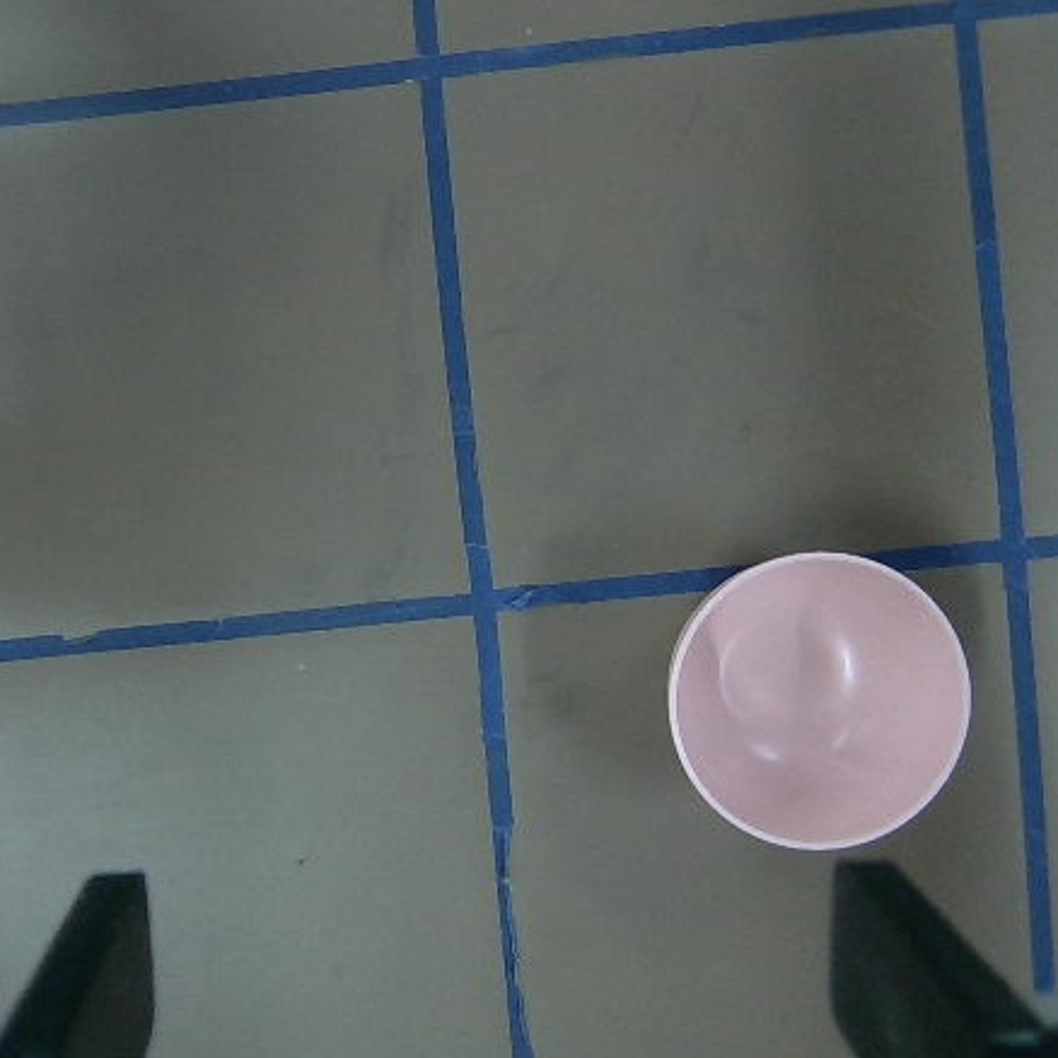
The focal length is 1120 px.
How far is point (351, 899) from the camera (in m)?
0.500
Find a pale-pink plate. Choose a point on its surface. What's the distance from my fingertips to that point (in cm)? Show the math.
Where the fingertips would meet: pixel (485, 893), depth: about 16.0 cm
Pale-pink plate: pixel (817, 667), depth: about 49.4 cm
Forward = object depth - fingertip depth = 49.4 - 16.0 = 33.4 cm
Right of the fingertips: about 17.2 cm
Down from the fingertips: about 2.1 cm
Total distance = sqrt(forward^2 + right^2 + down^2) = sqrt(33.4^2 + 17.2^2 + 2.1^2) = 37.6 cm
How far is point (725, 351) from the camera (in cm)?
49.3
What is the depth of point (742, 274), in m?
0.491
